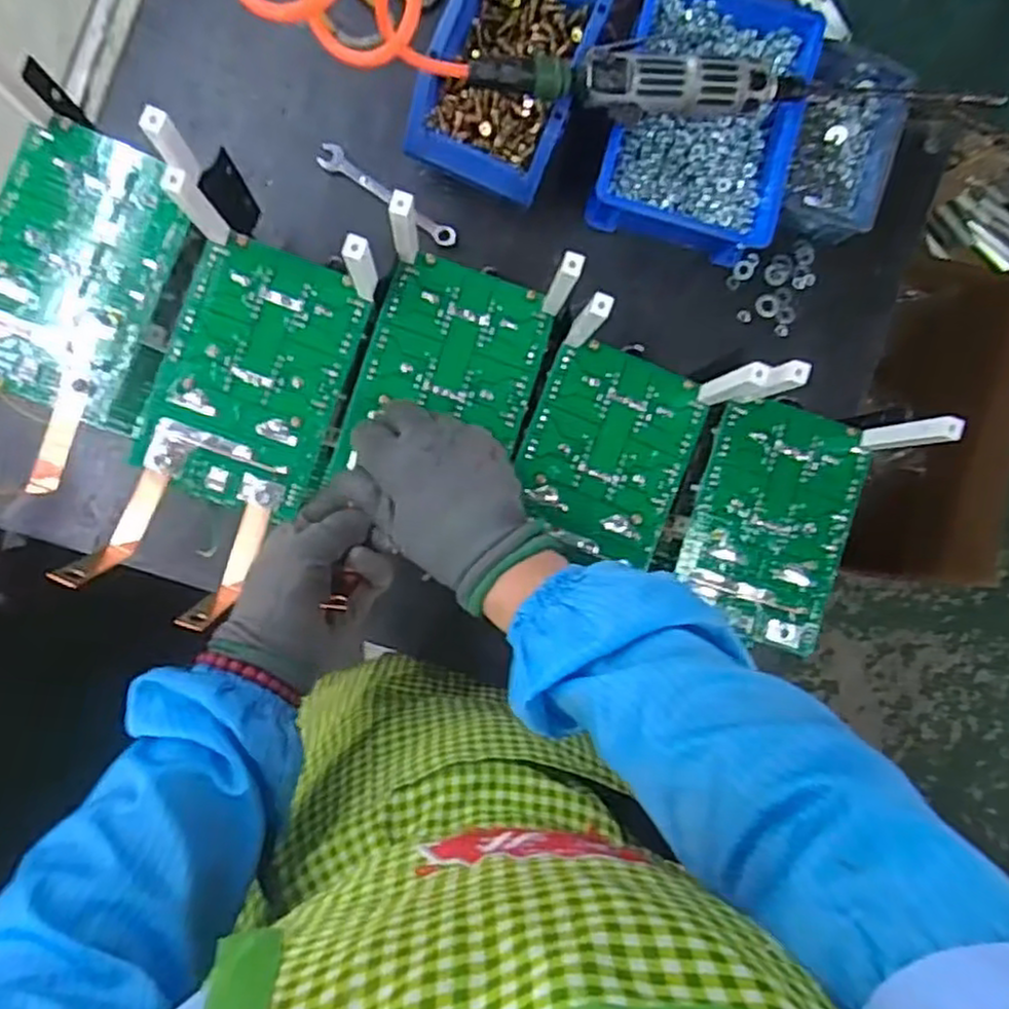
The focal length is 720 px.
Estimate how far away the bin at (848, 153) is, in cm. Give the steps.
Edge pixels: (873, 51), (820, 240)
True size parallel to the image plane ≈ 16.6 cm
Size in the image = sqrt((873 - 820)^2 + (240 - 51)^2) = 196 px
Depth = focal length * true size / size in the image = 720 * 16.6 / 196 = 61.0 cm
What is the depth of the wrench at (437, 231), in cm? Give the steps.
Edge pixels: (319, 149), (454, 247)
True size parallel to the image plane ≈ 14.1 cm
Size in the image = sqrt((454 - 319)^2 + (247 - 149)^2) = 167 px
Depth = focal length * true size / size in the image = 720 * 14.1 / 167 = 60.8 cm
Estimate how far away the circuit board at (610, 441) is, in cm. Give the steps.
Edge pixels: (647, 361), (573, 550)
True size parallel to the image plane ≈ 13.8 cm
Size in the image = sqrt((647 - 573)^2 + (550 - 361)^2) = 203 px
Depth = focal length * true size / size in the image = 720 * 13.8 / 203 = 48.9 cm
